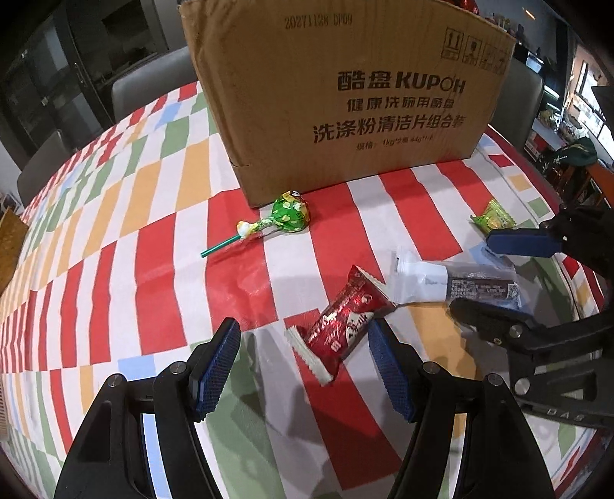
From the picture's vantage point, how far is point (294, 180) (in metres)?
0.156

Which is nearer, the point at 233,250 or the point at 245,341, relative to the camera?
the point at 245,341

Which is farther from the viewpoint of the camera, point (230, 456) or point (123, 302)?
point (123, 302)

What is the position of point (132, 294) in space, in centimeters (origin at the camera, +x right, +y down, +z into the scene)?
(-13.4, 2.6, 14.7)

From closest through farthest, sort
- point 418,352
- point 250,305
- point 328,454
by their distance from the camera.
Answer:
point 328,454
point 418,352
point 250,305

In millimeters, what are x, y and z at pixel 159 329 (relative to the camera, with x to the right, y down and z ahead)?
(-98, 46, 134)

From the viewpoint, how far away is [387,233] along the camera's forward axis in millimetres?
152

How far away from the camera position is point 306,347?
10.9 cm

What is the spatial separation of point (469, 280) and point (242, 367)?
0.143m

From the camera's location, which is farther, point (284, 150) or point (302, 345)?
point (284, 150)

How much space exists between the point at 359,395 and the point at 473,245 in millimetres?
131

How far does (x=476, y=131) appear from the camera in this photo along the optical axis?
0.149 m

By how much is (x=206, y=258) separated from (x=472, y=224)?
0.203 metres

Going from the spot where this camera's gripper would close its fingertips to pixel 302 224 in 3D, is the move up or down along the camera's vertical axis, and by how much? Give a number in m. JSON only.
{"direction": "up", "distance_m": 0.059}

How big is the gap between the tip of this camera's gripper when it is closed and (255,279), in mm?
41

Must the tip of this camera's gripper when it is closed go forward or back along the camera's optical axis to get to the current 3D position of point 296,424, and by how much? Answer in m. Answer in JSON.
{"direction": "back", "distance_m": 0.027}

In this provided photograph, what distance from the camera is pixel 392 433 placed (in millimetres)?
96

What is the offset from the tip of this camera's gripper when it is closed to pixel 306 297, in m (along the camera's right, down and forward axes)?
(0.002, -0.013, 0.006)

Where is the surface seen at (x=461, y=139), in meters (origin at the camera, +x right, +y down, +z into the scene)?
(0.142, -0.109, 0.157)

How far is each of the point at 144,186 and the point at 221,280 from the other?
16.5 centimetres

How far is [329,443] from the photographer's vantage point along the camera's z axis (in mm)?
97

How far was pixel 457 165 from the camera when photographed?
18.1cm

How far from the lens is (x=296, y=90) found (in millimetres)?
96

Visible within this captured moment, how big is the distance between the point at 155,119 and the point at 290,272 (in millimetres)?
400

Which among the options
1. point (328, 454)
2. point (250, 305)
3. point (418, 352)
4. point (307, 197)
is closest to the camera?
point (328, 454)

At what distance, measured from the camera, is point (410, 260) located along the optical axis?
12.6cm

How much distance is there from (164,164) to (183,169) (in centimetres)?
4.2
